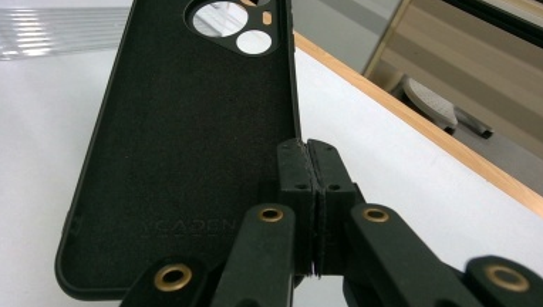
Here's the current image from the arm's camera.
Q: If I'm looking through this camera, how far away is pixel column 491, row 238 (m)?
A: approximately 0.279 meters
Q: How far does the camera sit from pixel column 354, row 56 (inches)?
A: approximately 58.1 inches
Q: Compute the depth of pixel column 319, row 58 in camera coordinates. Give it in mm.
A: approximately 513 millimeters
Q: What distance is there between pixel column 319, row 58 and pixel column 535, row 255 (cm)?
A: approximately 38.0 centimeters
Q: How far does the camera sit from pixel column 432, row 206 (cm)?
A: approximately 28.8 centimeters
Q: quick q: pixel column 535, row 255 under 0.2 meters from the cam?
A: no
